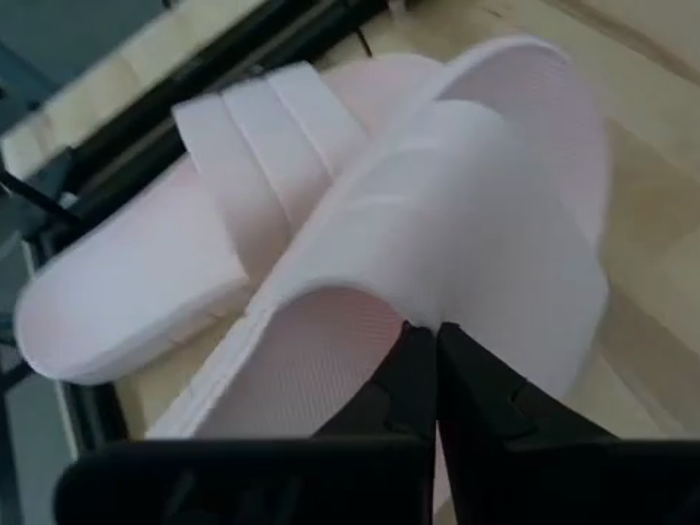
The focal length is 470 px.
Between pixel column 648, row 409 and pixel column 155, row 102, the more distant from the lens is pixel column 155, row 102.
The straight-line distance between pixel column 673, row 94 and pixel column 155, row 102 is 360 millimetres.
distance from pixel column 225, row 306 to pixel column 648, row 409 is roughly 197 millimetres
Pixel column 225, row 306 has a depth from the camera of 231 millimetres.
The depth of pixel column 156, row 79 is 420 millimetres.
